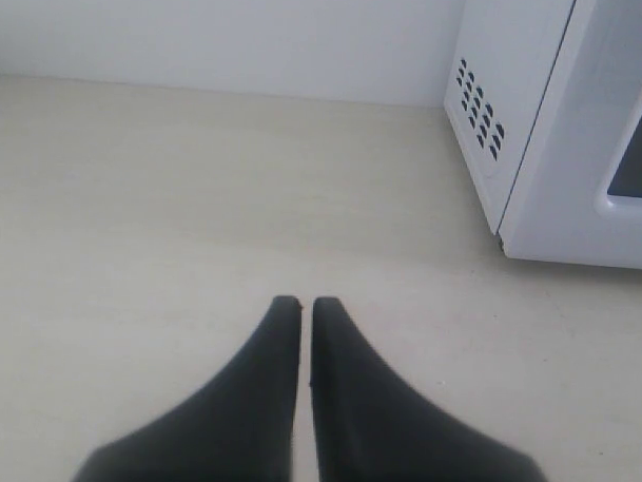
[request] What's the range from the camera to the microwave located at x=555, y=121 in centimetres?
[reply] 32.7
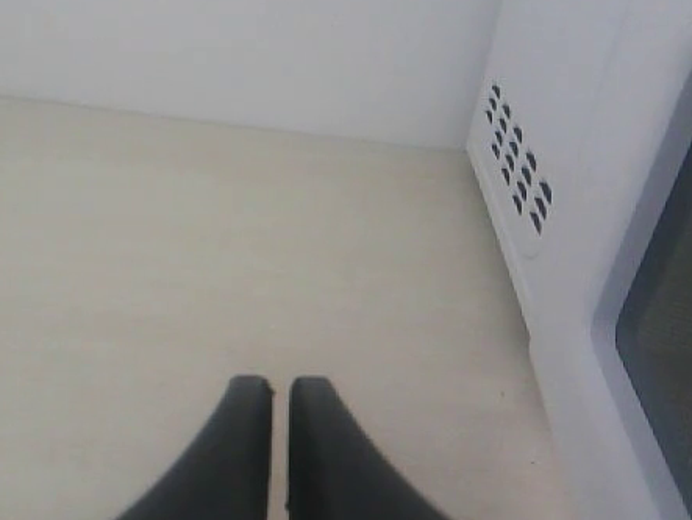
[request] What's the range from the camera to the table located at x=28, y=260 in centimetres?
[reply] 47.1
